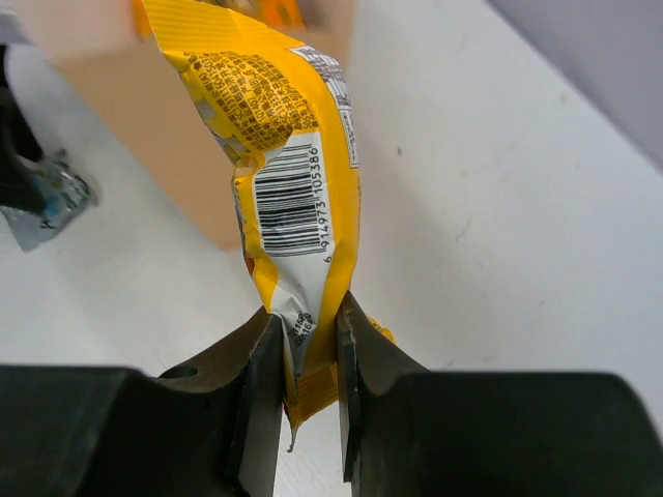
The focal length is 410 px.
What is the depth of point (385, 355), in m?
0.086
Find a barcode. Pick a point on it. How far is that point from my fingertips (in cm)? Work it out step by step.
Where the fingertips would meet: pixel (314, 299), depth ≈ 14.9 cm
Barcode: pixel (286, 191), depth ≈ 10.9 cm
Ahead = object depth − fingertip depth = 10.9 − 14.9 = -4.0 cm
Right of the fingertips ≈ -0.6 cm
Down from the fingertips ≈ -3.4 cm
Distance = √(ahead² + right² + down²) = √((-4.0)² + (-0.6)² + (-3.4)²) = 5.3 cm
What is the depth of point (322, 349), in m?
0.122
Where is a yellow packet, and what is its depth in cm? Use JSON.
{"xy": [270, 95], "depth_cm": 10.5}
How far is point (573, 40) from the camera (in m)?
0.444
